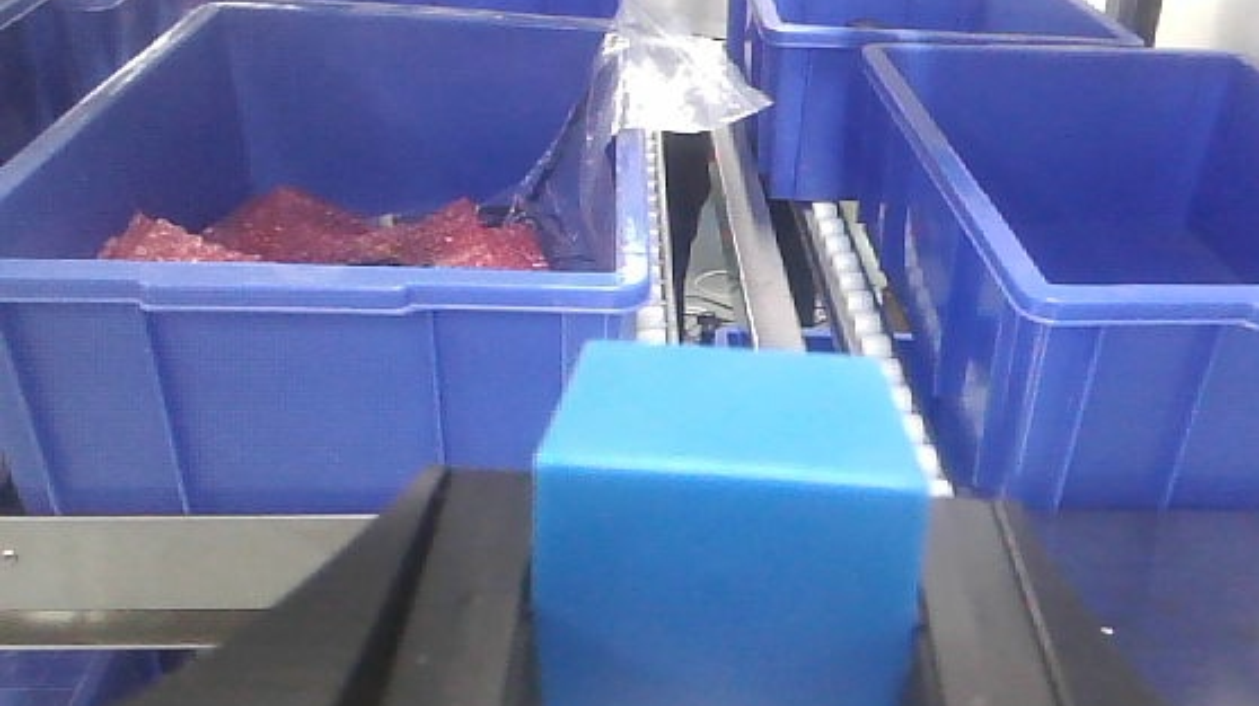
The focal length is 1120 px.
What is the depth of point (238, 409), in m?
0.584
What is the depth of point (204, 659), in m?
0.083
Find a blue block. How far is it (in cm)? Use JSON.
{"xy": [734, 497], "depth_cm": 8.9}
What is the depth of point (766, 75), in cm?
105.6
